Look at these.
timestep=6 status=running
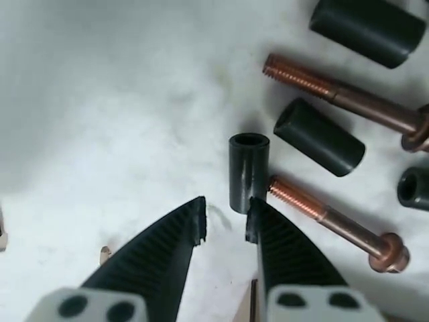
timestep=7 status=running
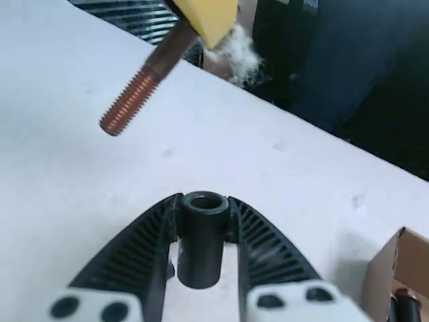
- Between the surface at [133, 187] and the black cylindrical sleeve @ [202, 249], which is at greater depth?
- The surface at [133, 187].
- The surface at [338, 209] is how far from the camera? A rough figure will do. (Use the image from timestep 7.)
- Approximately 33 cm.
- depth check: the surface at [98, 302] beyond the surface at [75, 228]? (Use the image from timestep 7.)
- Nope.
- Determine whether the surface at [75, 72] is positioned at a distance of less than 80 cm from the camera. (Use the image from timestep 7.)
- Yep.
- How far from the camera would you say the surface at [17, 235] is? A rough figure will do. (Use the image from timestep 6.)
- Approximately 18 cm.
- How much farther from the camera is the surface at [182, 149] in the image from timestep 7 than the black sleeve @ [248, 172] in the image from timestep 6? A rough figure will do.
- 22 cm.
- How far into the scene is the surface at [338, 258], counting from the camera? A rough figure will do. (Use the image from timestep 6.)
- Approximately 17 cm.
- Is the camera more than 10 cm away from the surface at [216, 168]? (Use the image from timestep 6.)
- Yep.
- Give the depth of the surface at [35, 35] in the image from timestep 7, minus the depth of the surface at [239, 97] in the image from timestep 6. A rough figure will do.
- 37 cm.
